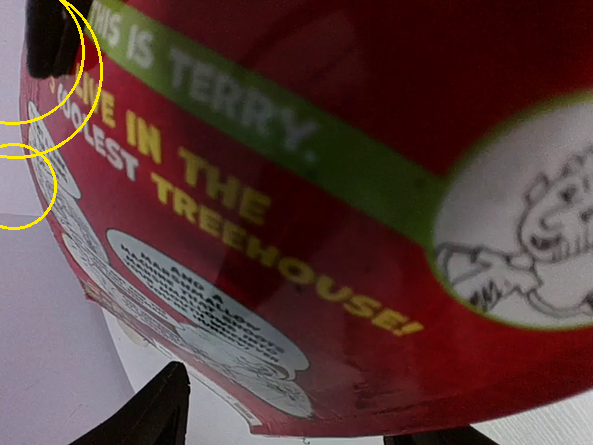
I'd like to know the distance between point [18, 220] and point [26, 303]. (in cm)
Around 20.6 cm.
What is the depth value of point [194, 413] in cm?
It's about 32.5 cm away.
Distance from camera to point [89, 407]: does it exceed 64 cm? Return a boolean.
False
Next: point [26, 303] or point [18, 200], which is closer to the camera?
Point [26, 303], it seems.
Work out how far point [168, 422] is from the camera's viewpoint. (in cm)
Roughly 7.5 cm from the viewpoint.
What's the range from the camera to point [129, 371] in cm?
That's 43.2 cm.
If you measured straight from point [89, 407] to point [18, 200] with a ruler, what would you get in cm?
Somewhere around 43.2 cm.
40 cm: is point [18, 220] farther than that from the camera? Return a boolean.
True
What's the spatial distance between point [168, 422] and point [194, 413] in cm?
Around 31.9 cm.
